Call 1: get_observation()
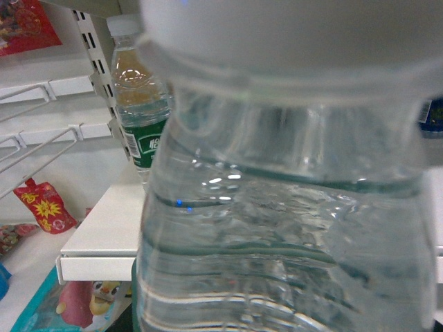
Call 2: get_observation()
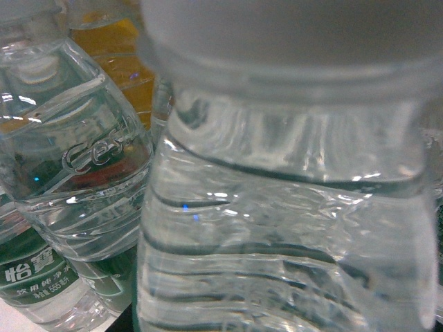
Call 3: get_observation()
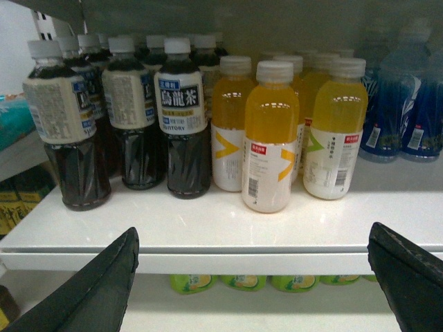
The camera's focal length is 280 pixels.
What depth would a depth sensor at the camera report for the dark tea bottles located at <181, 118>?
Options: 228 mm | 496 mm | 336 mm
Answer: 336 mm
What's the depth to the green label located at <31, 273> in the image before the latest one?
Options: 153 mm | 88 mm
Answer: 153 mm
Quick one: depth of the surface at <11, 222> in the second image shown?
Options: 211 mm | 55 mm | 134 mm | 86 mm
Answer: 134 mm
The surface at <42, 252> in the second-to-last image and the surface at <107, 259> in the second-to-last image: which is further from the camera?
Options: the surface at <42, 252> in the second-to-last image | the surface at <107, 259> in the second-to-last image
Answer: the surface at <42, 252> in the second-to-last image
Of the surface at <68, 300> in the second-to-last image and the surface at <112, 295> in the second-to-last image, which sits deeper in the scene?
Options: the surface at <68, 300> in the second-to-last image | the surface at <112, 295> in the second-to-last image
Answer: the surface at <68, 300> in the second-to-last image
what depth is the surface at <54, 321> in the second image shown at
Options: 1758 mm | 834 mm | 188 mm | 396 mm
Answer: 188 mm
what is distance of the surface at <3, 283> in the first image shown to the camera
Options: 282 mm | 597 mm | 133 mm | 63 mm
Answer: 597 mm
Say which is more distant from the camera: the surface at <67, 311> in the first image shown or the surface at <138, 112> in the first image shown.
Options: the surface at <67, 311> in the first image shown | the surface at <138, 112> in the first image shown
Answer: the surface at <67, 311> in the first image shown
